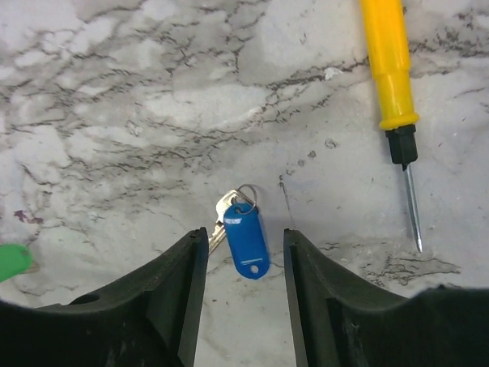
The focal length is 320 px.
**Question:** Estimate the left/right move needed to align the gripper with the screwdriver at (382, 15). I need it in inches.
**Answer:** 2.6 in right

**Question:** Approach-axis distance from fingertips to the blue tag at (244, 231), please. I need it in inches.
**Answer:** 1.0 in

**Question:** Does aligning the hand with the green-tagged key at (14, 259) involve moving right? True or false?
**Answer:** false

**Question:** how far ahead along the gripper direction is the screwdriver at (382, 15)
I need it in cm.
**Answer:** 7.8 cm

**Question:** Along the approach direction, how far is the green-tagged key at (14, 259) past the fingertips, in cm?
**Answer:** 2.2 cm

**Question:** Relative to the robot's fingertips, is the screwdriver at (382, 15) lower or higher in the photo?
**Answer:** higher

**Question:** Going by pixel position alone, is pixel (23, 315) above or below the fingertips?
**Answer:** below

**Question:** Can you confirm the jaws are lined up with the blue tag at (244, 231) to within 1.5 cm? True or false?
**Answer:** false

